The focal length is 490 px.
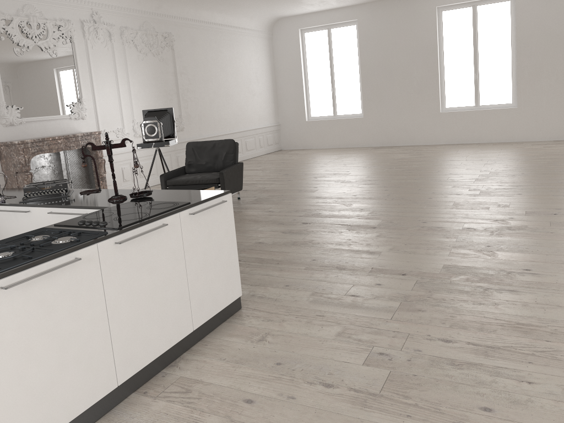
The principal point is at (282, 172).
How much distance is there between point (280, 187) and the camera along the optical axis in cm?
841

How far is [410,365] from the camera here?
8.68ft

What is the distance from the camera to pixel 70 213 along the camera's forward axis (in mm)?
3373

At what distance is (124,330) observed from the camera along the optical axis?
8.38 ft

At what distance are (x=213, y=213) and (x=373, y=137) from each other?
10.7 m

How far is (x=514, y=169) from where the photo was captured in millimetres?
8187

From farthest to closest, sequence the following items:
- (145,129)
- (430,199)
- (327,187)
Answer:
1. (327,187)
2. (145,129)
3. (430,199)

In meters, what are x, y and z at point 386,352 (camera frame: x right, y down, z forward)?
(0.60, 1.04, 2.80)

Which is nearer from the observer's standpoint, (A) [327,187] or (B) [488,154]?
(A) [327,187]

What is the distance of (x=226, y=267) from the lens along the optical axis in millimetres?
3387

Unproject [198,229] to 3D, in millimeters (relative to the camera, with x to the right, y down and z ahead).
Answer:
(-534, 364, 3118)

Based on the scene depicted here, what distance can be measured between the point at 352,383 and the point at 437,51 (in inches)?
440

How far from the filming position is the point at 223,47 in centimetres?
1210

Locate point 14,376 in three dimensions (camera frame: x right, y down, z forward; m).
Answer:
(-1.11, 0.84, 2.02)

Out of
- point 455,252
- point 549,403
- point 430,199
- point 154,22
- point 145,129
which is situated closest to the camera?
point 549,403

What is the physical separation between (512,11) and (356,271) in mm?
9931

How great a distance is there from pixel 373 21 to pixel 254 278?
33.9 ft

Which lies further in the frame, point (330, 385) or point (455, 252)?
point (455, 252)

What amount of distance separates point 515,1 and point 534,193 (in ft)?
22.9

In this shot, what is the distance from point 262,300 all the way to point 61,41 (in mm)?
6337

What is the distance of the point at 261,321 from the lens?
333 centimetres

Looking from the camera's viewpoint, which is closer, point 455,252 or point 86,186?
point 455,252

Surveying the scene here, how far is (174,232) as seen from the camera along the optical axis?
2915mm
